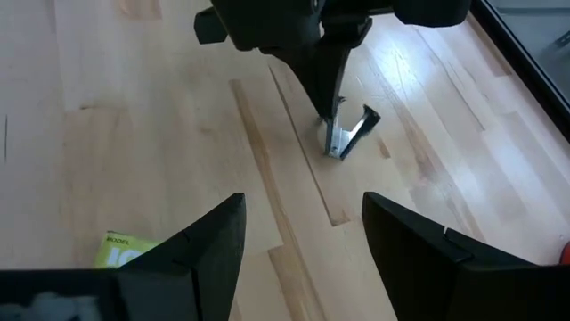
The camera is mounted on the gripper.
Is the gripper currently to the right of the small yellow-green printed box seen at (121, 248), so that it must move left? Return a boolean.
True

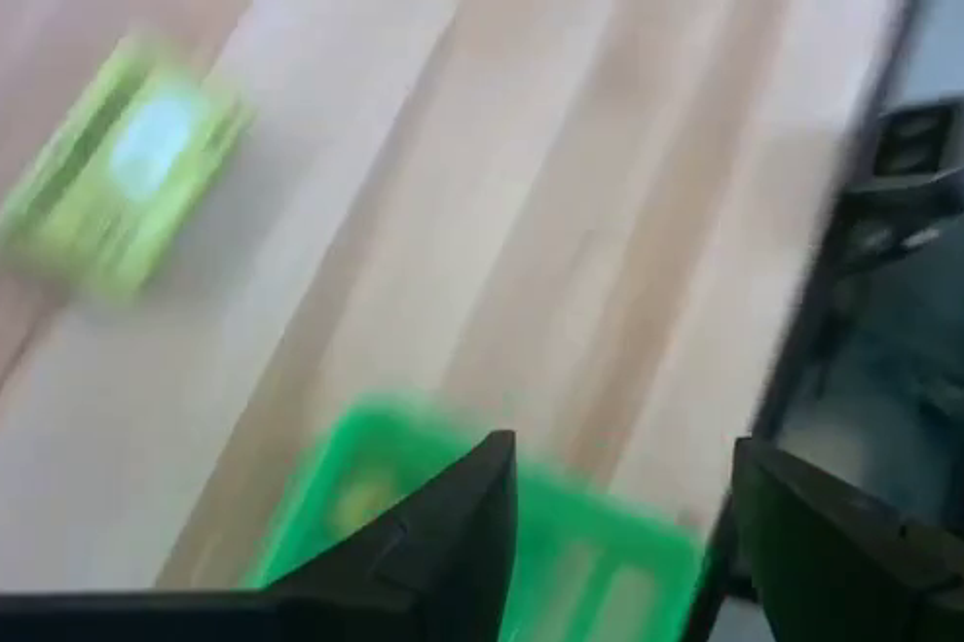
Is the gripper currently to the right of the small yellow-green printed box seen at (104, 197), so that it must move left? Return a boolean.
True

